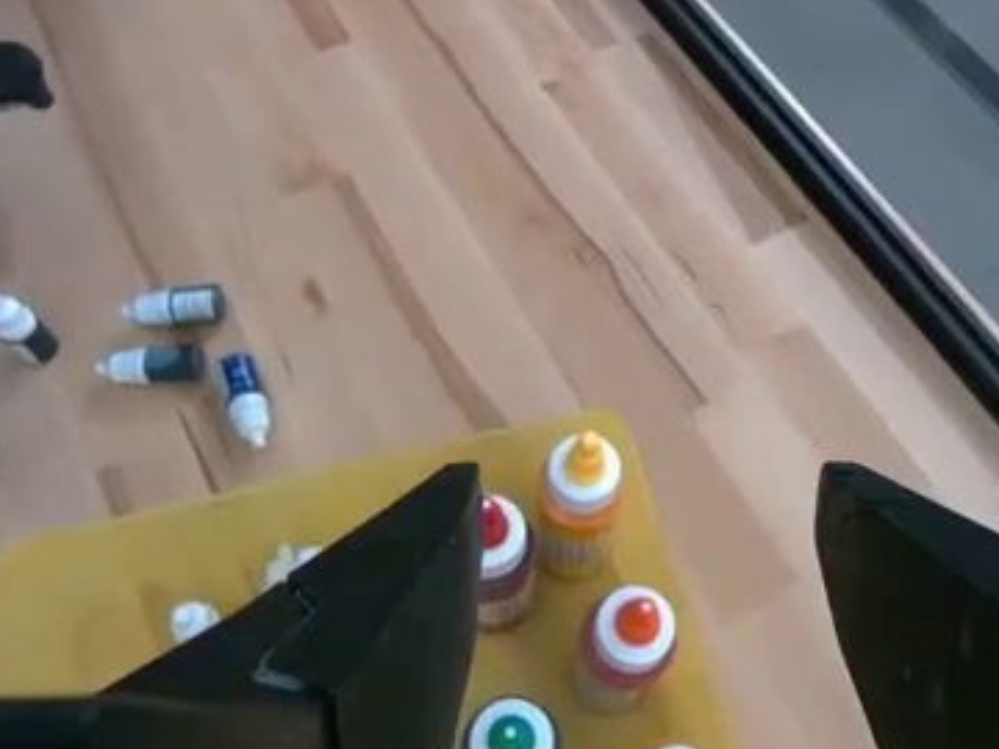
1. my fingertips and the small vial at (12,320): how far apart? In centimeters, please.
approx. 41.6 centimeters
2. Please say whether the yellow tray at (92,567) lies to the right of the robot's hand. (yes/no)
no
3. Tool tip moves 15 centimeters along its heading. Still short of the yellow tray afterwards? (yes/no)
yes
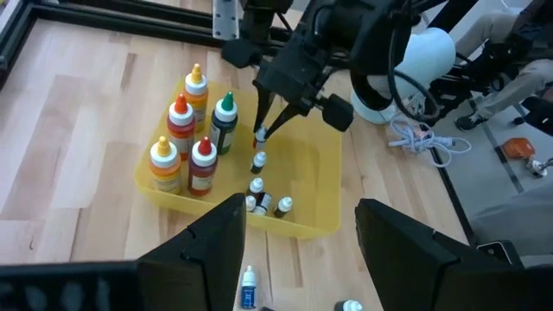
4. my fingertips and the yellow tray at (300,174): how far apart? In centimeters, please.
approx. 34.6 centimeters
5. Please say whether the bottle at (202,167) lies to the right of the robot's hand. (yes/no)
no
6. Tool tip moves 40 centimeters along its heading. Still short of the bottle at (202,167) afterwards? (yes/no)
no
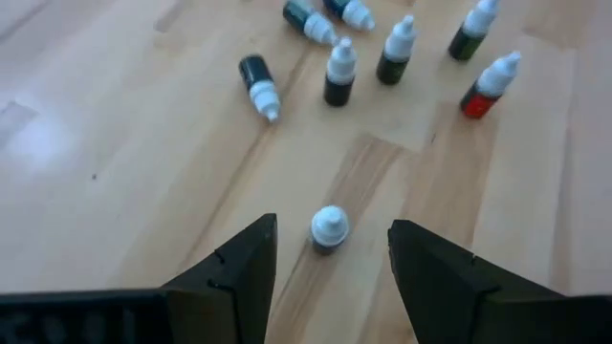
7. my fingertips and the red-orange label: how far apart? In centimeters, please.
approx. 14.7 centimeters
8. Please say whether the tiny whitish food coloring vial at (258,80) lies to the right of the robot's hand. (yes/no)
no
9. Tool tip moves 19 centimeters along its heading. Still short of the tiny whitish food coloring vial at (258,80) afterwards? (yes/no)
no
